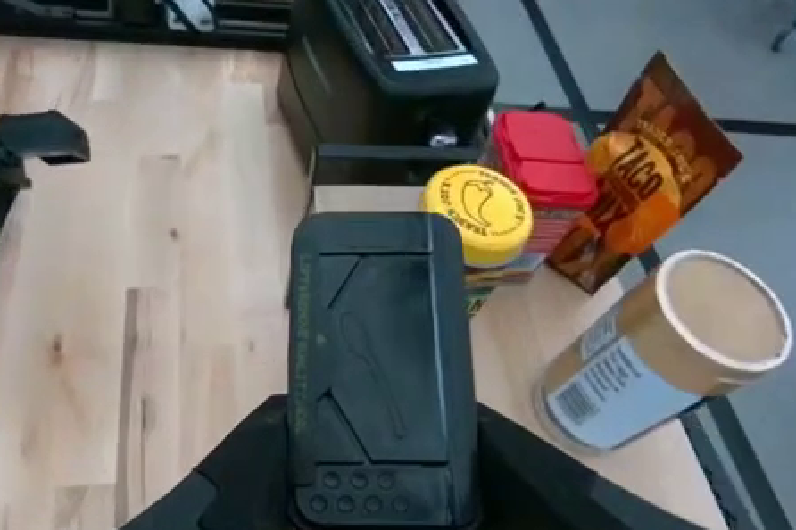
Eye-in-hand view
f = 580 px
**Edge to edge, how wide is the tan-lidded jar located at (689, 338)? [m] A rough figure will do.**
The width of the tan-lidded jar located at (689, 338) is 0.05 m.

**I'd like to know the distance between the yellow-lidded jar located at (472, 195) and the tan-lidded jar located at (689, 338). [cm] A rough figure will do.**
A string stretched from the yellow-lidded jar located at (472, 195) to the tan-lidded jar located at (689, 338) would measure 10 cm.

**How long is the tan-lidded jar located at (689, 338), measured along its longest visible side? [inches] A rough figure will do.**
At full length, the tan-lidded jar located at (689, 338) measures close to 5 in.

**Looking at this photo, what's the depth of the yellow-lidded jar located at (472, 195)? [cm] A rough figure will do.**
Looking through the camera, the yellow-lidded jar located at (472, 195) is about 25 cm away.

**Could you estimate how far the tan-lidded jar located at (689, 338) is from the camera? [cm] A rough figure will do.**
In camera coordinates, the tan-lidded jar located at (689, 338) has a depth of 22 cm.

